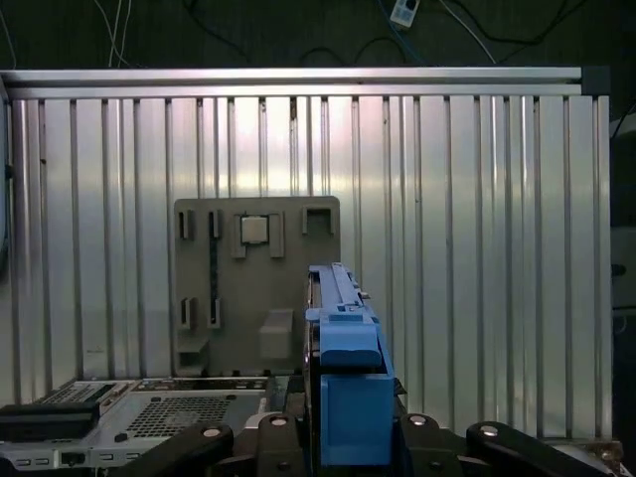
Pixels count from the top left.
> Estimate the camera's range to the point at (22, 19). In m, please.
1.312
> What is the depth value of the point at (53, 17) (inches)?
51.7
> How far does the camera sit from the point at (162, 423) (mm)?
372
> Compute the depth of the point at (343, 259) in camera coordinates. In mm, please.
510
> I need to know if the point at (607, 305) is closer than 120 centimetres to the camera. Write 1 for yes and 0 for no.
1
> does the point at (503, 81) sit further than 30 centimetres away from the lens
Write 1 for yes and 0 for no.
1
